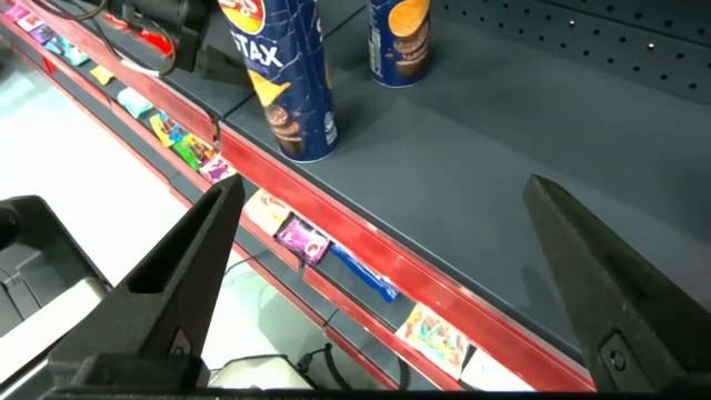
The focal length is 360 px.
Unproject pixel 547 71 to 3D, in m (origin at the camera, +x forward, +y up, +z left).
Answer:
(0.395, 0.142, -0.210)

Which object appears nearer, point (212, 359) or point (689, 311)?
point (689, 311)

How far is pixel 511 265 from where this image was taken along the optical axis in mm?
284

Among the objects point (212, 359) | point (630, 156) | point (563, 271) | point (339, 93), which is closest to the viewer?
point (563, 271)

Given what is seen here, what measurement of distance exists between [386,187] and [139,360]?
281 mm

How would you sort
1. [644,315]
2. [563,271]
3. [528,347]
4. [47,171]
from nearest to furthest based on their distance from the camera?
1. [644,315]
2. [563,271]
3. [528,347]
4. [47,171]

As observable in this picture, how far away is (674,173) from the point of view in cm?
31.4

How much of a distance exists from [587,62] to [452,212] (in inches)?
9.67

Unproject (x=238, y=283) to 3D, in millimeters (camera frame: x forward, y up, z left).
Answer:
(1279, -287, 405)

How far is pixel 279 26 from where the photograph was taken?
8.96 inches

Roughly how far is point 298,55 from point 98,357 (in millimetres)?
227

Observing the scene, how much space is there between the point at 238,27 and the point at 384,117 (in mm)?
183

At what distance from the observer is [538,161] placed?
0.33 meters

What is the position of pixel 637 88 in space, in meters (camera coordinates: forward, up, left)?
(0.372, 0.117, -0.291)

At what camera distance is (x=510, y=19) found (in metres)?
0.41

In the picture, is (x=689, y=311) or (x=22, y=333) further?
(x=22, y=333)

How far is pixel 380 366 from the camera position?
100.4 centimetres

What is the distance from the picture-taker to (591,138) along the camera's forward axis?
0.34m

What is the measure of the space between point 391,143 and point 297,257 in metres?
0.46

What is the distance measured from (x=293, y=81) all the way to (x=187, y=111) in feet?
0.76

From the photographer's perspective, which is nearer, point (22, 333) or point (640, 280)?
point (640, 280)

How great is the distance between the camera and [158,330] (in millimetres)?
71

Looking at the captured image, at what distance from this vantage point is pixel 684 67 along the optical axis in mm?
342
